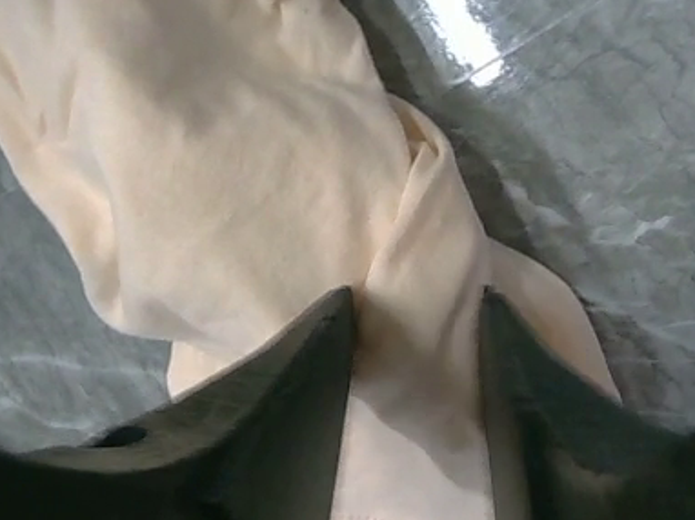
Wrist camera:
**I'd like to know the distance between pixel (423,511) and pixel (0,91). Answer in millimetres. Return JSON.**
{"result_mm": 136}

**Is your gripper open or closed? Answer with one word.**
Open

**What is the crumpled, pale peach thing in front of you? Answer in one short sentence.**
It is a piece of soft cloth, possibly a garment.

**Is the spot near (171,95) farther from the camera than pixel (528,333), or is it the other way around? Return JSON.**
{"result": "spot near (171,95)"}

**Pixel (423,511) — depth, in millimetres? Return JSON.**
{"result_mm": 178}

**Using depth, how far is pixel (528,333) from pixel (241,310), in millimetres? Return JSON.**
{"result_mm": 62}

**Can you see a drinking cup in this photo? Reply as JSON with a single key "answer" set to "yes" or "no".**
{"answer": "no"}

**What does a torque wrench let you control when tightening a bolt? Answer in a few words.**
How much torque is applied

